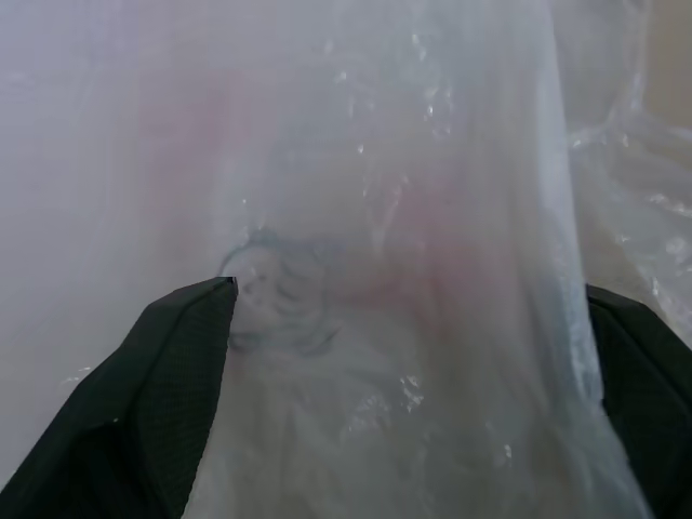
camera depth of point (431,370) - 9.9 cm
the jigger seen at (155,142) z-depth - not in frame
